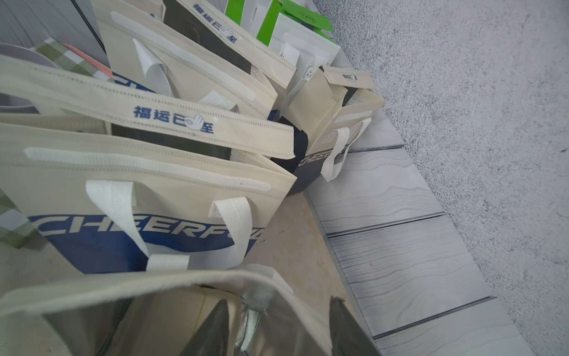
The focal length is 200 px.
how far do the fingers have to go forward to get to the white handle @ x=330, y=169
around 24.9 centimetres
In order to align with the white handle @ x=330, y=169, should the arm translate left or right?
right
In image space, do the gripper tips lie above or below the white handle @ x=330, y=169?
below
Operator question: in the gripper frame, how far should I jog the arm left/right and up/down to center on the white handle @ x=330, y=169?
right 8.1 centimetres; down 3.4 centimetres
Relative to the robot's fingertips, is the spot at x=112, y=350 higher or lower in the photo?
lower
